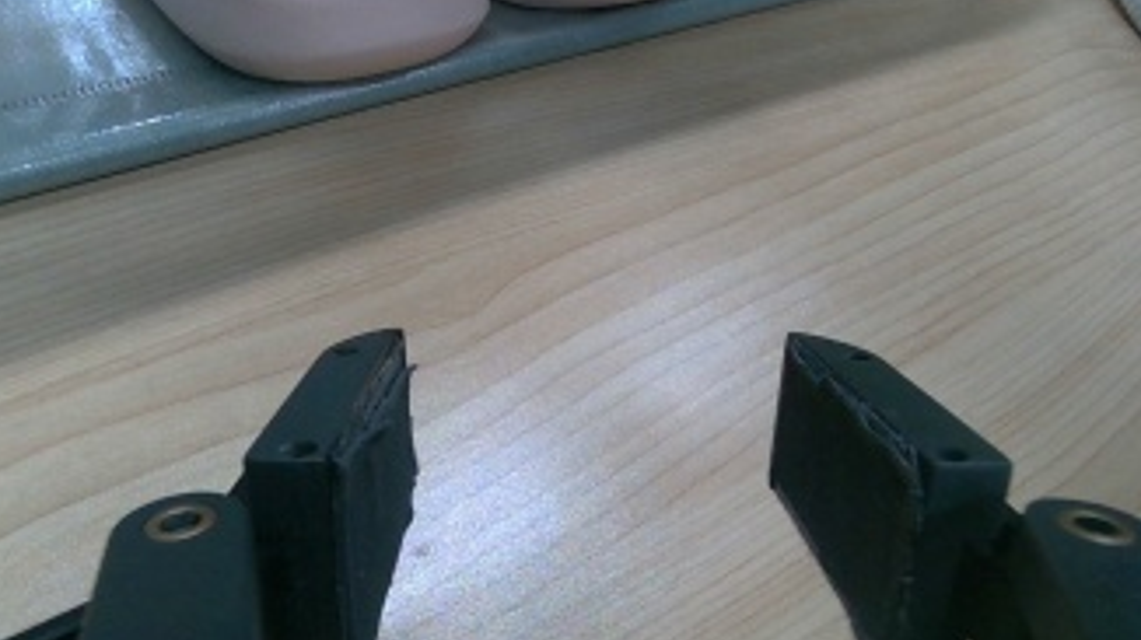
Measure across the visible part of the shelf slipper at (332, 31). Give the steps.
True size ~ 7.6 cm
Endpoints: (183, 31), (470, 31)
Size in the image = 470 - 183 = 287 px
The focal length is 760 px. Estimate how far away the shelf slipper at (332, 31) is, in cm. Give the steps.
Depth = focal length * true size / size in the image = 760 * 7.6 / 287 = 20.1 cm
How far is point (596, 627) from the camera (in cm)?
15.6
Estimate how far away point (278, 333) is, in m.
0.18
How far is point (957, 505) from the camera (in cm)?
7.7
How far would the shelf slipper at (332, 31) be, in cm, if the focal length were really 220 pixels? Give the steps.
Depth = focal length * true size / size in the image = 220 * 7.6 / 287 = 5.8 cm
